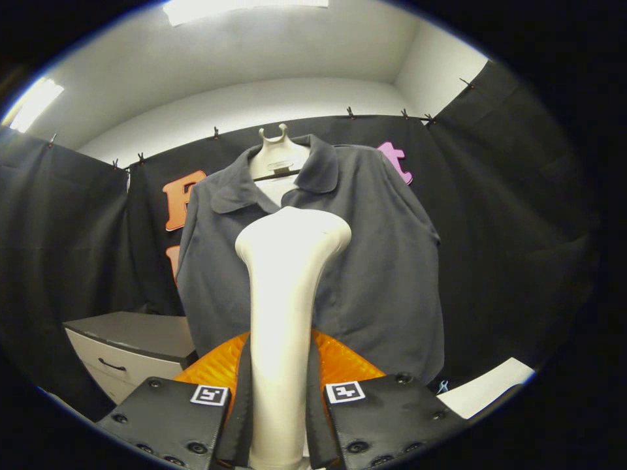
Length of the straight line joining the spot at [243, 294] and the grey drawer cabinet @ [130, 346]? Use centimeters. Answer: 32.8 centimeters.
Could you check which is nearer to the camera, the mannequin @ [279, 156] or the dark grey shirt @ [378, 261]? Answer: The dark grey shirt.
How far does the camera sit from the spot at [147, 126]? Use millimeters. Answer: 1454 millimeters.
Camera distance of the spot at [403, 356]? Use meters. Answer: 0.270 meters.
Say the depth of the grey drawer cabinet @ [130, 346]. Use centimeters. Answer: 26.8 centimeters.
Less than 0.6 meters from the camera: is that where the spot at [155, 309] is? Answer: No.
